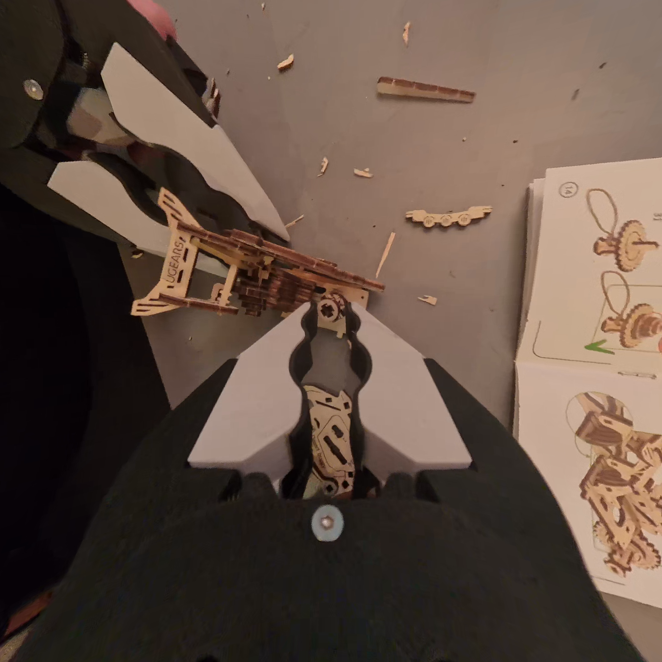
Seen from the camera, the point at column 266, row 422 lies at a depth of 3 inches.
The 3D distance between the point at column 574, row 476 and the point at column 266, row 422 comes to 5 inches.
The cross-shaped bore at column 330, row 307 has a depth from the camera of 6 inches.
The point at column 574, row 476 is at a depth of 5 inches.
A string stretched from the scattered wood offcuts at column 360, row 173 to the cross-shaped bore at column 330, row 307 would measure 3 inches.
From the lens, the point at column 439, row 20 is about 6 inches away.
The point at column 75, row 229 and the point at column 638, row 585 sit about 16 inches from each other.
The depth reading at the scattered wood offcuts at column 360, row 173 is 6 inches.
